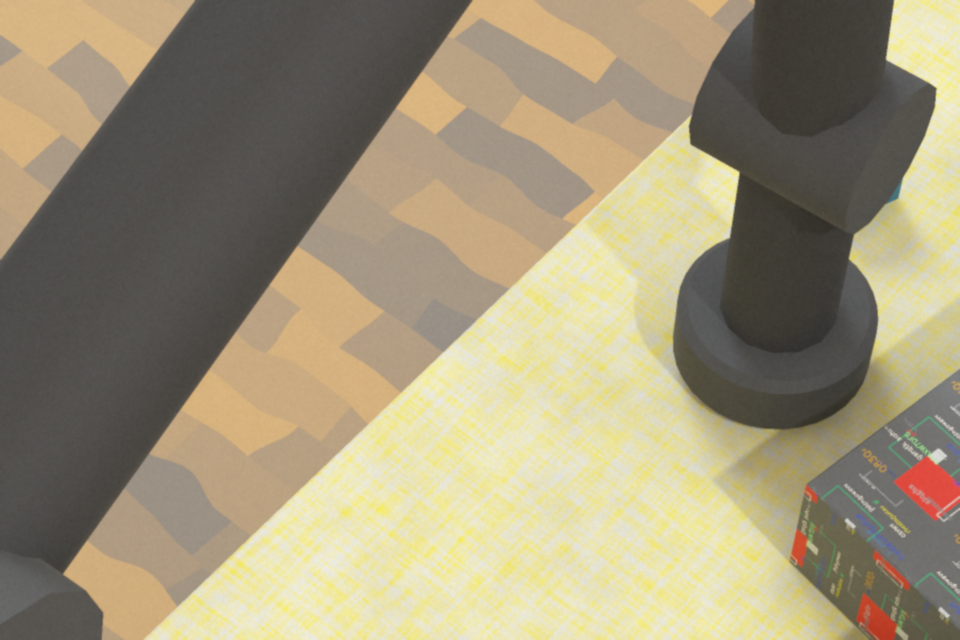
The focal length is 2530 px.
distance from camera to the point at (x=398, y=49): 0.555 m
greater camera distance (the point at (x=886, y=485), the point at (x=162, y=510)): the point at (x=162, y=510)
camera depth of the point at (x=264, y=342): 2.241 m
